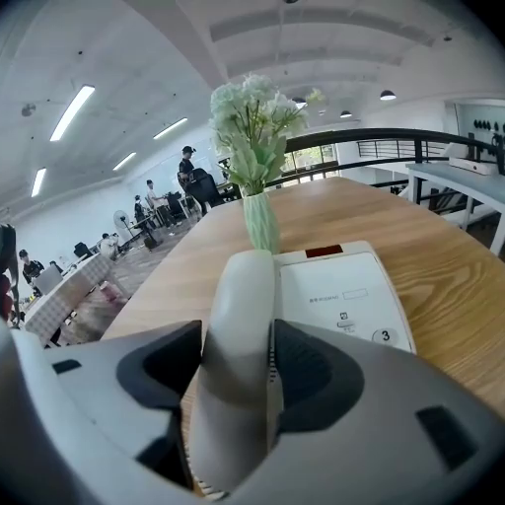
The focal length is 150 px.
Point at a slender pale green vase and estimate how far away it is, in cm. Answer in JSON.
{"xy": [263, 222], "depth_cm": 23.1}
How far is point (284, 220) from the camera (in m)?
0.420
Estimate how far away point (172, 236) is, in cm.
377.1
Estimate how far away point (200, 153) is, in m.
4.580
